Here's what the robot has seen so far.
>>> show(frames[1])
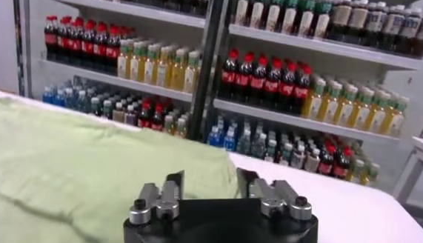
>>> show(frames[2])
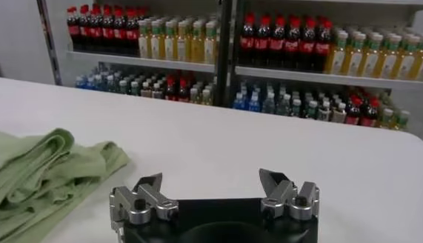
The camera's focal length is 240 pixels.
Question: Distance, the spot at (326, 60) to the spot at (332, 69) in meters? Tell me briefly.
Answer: Just about 0.05 meters.

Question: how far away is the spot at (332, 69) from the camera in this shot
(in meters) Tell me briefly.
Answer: Depth: 1.20 meters.

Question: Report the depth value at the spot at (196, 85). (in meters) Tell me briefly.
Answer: Roughly 1.44 meters from the viewpoint.

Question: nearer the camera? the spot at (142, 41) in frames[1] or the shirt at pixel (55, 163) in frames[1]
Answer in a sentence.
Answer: That's the shirt at pixel (55, 163) in frames[1].

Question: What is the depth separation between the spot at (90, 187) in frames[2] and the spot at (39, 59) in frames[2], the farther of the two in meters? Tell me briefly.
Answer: About 1.90 meters.

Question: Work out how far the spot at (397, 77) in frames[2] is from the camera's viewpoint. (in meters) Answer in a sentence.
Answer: I'd say 1.17 meters.

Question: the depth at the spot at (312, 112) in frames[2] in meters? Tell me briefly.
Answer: About 1.28 meters.

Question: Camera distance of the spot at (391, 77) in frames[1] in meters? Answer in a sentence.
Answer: It's 1.41 meters away.

